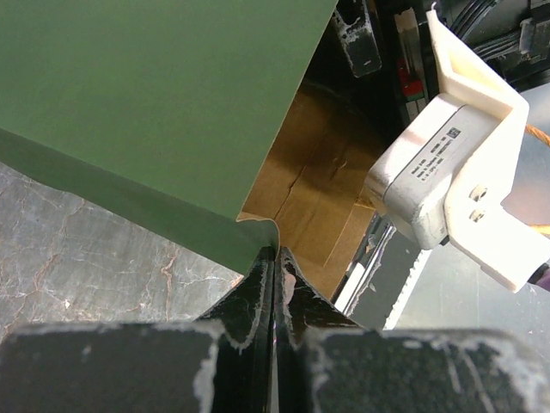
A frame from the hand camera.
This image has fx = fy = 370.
(1) What distance is pixel (366, 117) from the camera at?
Solution: I'd estimate 21.1 cm.
(2) depth of pixel (386, 33)
Solution: That's 14.7 cm.
(3) Could you estimate how much farther pixel (400, 309) is from the camera than pixel (339, 260)?
Solution: The gap is 23.2 cm.
